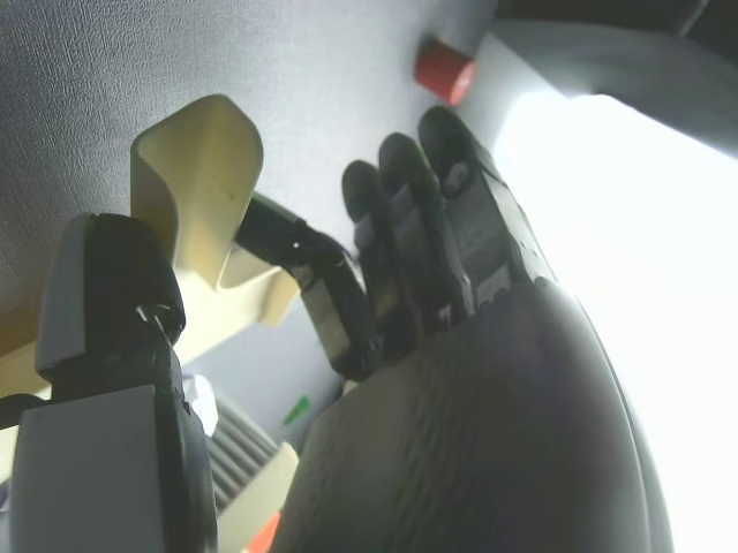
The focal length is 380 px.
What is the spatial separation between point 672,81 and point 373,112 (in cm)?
21.1

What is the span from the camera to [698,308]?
33.5 centimetres

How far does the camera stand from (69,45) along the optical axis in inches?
3.79

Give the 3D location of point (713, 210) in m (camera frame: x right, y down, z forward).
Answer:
(0.225, -0.060, 0.265)

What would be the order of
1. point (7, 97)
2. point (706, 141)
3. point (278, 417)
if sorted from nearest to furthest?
point (7, 97) → point (706, 141) → point (278, 417)

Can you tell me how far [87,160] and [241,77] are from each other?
6.2 cm

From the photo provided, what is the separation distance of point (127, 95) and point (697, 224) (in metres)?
0.348

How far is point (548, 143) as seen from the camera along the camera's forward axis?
29.7 centimetres

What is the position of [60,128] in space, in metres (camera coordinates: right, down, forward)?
(-0.095, -0.047, 0.106)

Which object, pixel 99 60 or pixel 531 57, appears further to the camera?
pixel 531 57

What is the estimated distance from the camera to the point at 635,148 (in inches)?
10.38

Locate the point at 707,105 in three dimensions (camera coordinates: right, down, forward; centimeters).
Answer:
(20.7, -12.5, 24.6)

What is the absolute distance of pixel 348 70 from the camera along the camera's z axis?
193 mm

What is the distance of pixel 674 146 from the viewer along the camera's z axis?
24.9cm

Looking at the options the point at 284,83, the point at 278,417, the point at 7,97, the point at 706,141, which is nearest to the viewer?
the point at 7,97

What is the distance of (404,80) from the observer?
240 mm

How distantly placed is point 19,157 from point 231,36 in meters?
0.076

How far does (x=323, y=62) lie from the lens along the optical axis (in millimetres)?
175

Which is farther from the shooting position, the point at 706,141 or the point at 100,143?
the point at 706,141

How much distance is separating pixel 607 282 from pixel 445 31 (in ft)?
0.881

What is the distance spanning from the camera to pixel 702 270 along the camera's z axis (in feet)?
1.004

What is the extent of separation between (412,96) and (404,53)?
0.038 m

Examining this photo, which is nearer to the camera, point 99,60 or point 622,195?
point 99,60
